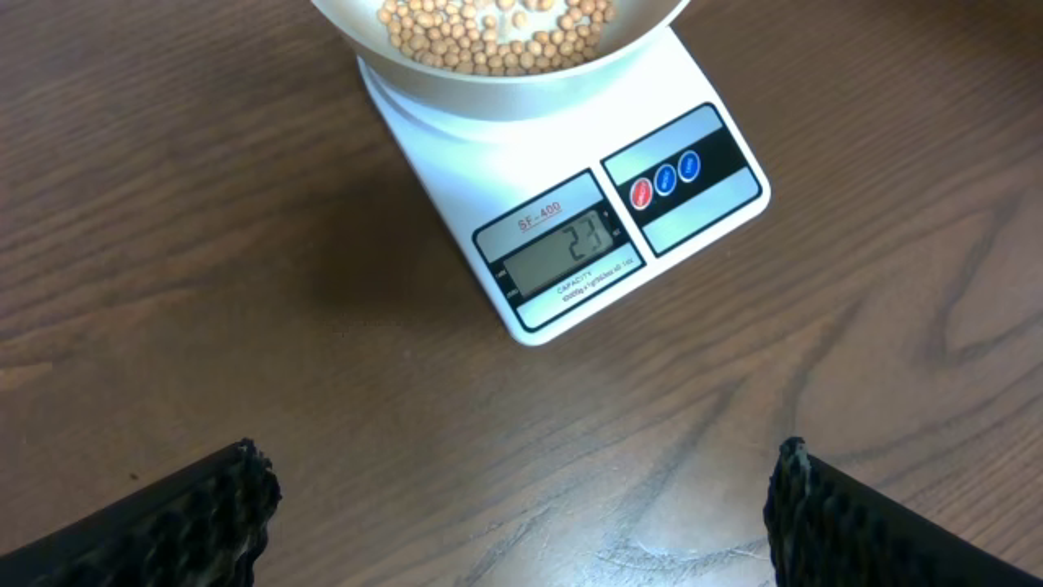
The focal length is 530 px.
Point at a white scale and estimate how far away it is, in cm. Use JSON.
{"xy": [584, 194], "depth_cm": 25.6}
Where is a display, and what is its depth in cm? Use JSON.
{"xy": [577, 243], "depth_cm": 25.4}
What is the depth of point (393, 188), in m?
0.273
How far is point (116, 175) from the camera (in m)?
0.268
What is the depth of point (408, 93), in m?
0.212
